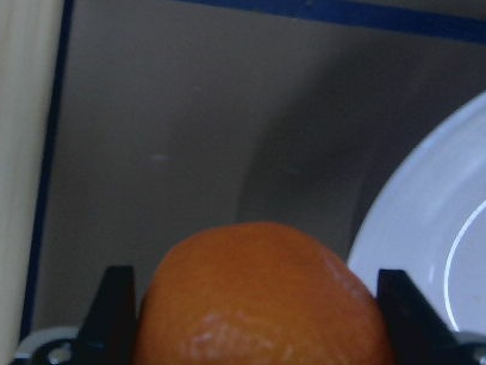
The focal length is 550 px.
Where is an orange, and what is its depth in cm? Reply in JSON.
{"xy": [255, 314], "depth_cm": 12.2}
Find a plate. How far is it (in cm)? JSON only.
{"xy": [472, 216], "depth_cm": 23.8}
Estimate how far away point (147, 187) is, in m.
0.24
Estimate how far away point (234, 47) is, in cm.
22.9
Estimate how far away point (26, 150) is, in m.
0.23
